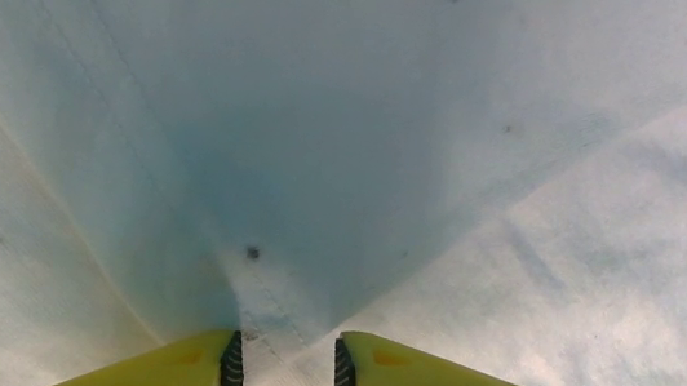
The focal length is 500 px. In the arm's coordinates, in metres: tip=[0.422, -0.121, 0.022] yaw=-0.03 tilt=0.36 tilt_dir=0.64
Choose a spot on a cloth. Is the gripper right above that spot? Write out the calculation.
Cloth: pixel (373, 75)
Going straight down, the gripper lands at: (276, 335)
Error right in the picture ≈ 0.018 m
Error up in the picture ≈ 0.051 m
Picture right, in the arm's axes = (cos(yaw), sin(yaw)) = (cos(-0.03), sin(-0.03)) = (1.000, -0.030)
Picture up, in the arm's axes = (-sin(yaw), cos(yaw)) = (0.030, 1.000)
Move = error right * picture right + error up * picture up = 0.018 * (1.000, -0.030) + 0.051 * (0.030, 1.000) = (0.020, 0.050) m
New position = tip + move = (0.422, -0.121) + (0.020, 0.050) = (0.442, -0.071) m
Distance to move = sqrt(0.020^2 + 0.050^2) = 0.054 m
Lined up (within 0.02 m)? 0.054 >= 0.02, so no
